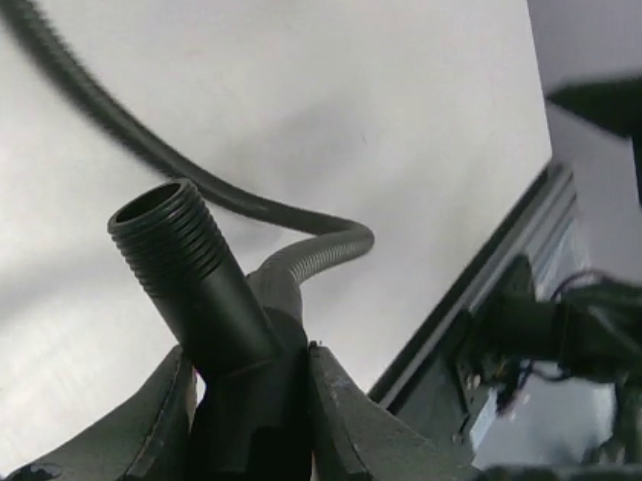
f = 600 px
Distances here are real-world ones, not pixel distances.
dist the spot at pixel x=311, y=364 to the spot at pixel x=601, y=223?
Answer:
The real-world distance between the spot at pixel x=311, y=364 and the spot at pixel x=601, y=223 is approximately 31.5 inches.
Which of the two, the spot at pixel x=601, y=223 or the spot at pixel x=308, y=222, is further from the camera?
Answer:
Between the spot at pixel x=601, y=223 and the spot at pixel x=308, y=222, the more distant from the lens is the spot at pixel x=601, y=223.
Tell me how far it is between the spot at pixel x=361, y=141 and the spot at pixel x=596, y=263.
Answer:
The real-world distance between the spot at pixel x=361, y=141 and the spot at pixel x=596, y=263 is approximately 21.8 inches.
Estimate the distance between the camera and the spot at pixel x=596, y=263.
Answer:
The spot at pixel x=596, y=263 appears at a camera distance of 34.0 inches.
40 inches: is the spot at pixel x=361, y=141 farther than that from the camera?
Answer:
Nope.
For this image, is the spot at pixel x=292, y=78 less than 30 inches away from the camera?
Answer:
Yep.
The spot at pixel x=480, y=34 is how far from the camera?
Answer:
The camera is separated from the spot at pixel x=480, y=34 by 24.0 inches.
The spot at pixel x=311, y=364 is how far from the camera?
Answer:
From the viewpoint of this photo, the spot at pixel x=311, y=364 is 5.0 inches away.
